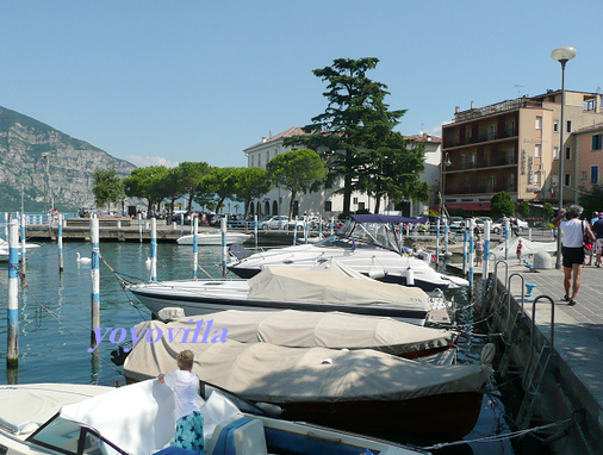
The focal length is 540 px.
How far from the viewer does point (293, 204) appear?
224 ft

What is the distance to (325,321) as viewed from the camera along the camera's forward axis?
1052cm

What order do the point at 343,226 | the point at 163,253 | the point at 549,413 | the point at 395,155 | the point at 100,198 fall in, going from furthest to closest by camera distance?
1. the point at 100,198
2. the point at 395,155
3. the point at 163,253
4. the point at 343,226
5. the point at 549,413

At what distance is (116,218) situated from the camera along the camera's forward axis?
6154 cm

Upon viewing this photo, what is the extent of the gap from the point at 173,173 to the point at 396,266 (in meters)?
62.0

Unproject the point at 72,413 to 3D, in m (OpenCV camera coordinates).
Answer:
(-2.50, 2.03, 5.81)

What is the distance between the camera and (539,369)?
9238 mm

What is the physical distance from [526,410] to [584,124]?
61.9 m

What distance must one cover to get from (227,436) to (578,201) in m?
56.8

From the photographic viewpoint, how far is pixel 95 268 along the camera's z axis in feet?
41.9

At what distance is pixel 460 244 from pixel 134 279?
2475 centimetres

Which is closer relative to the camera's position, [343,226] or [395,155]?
[343,226]

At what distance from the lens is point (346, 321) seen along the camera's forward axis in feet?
34.7

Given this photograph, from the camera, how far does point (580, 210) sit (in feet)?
37.3

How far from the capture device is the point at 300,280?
13809 millimetres

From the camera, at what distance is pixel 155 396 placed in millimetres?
6397

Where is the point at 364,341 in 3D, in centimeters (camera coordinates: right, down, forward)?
(114, 207, 988)

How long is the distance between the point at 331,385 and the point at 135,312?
12315 millimetres

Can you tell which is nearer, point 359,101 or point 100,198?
point 359,101

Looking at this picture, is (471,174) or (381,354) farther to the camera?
(471,174)

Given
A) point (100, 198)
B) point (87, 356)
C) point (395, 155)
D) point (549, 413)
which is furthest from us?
point (100, 198)

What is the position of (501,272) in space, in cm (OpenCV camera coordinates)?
(817, 183, 2244)

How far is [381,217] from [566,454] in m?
14.5
